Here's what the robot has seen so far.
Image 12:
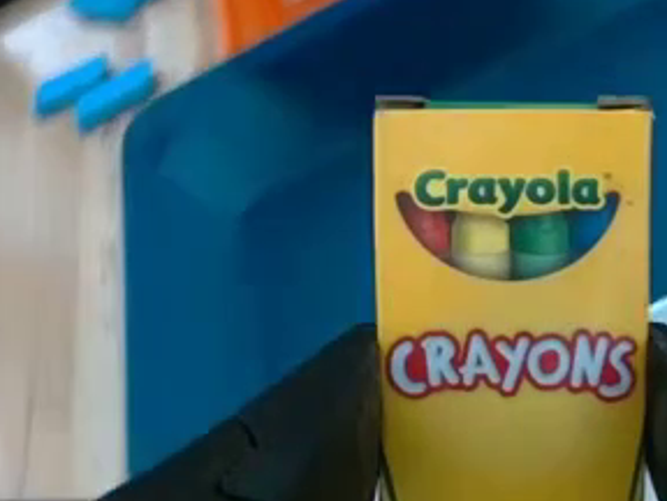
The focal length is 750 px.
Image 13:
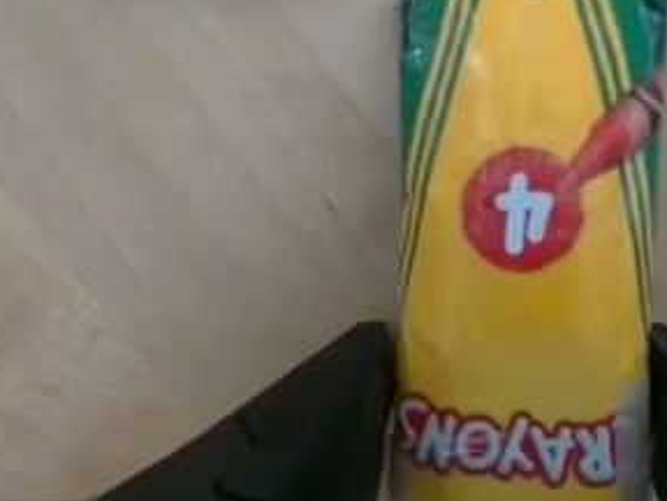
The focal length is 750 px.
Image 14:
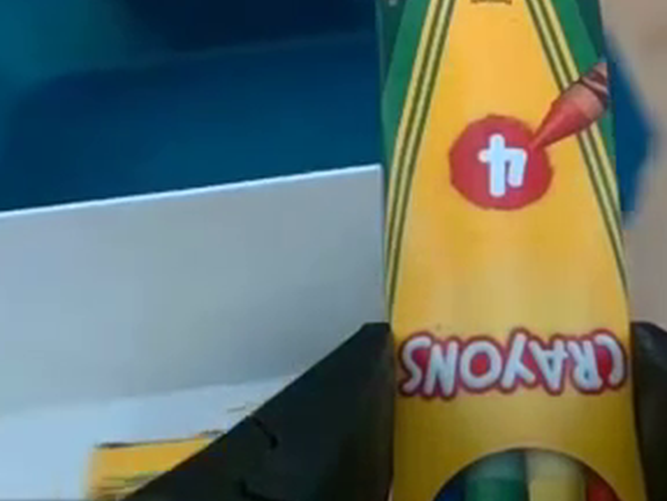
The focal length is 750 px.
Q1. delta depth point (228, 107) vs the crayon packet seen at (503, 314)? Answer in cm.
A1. I'd say 24.7 centimetres.

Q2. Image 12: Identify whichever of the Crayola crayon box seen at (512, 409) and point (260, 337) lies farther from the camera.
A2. Looks like point (260, 337).

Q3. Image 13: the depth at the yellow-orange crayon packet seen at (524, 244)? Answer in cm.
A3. Roughly 8.2 centimetres from the viewpoint.

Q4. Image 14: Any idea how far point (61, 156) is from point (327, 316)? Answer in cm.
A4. They're about 18.2 centimetres apart.

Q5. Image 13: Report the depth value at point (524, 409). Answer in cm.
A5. Somewhere near 8.3 centimetres.

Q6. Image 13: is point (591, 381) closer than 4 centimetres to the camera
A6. no

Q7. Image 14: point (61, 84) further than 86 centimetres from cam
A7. no

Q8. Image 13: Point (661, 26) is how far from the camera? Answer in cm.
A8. Somewhere near 8.0 centimetres.

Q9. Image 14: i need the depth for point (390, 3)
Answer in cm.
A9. Point (390, 3) sits about 10.8 centimetres away.

